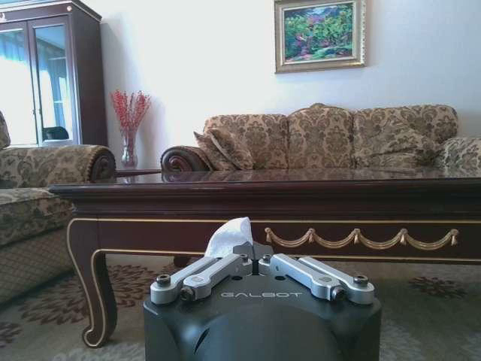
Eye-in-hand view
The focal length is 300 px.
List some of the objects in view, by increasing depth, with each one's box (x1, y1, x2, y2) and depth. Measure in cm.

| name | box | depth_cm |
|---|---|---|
| patterned carpet | [0, 258, 481, 361] | 104.3 |
| brown floral cushion | [0, 188, 72, 246] | 114.9 |
| brown floral sofa | [0, 113, 115, 304] | 119.3 |
| brown floral cushion | [435, 137, 481, 171] | 183.9 |
| brown floral cushion | [207, 129, 253, 170] | 210.9 |
| brown floral cushion | [194, 132, 236, 171] | 211.1 |
| brown floral cushion | [354, 115, 440, 168] | 217.8 |
| brown floral cushion | [354, 105, 458, 144] | 224.0 |
| brown floral cushion | [289, 104, 354, 168] | 243.7 |
| brown floral sofa | [161, 104, 481, 171] | 244.1 |
| brown floral cushion | [204, 114, 289, 169] | 250.0 |
| framed painting | [274, 0, 366, 73] | 266.9 |
| dark wooden cabinet | [0, 0, 107, 146] | 281.6 |
| glass vase | [121, 129, 138, 169] | 291.7 |
| red decorative branch | [110, 89, 151, 132] | 293.1 |

